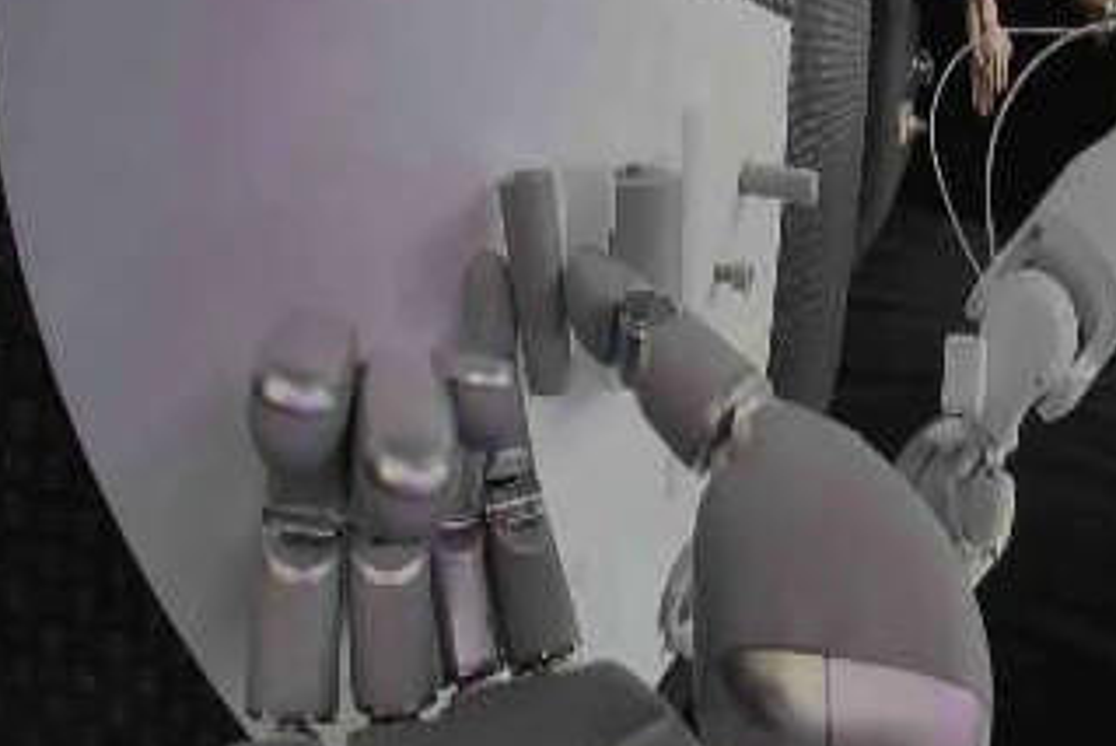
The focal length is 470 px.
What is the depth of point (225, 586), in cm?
9.4
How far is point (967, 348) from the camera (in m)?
0.273
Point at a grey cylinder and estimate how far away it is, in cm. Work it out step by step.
Location: (648, 236)
Edge pixels: (613, 232), (680, 232)
Size in the image = 680 - 613 = 67 px
Actual size ≈ 2.3 cm
Distance = focal length · actual size / size in the image = 470 · 2.3 / 67 = 16.1 cm
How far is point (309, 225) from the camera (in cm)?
9.4
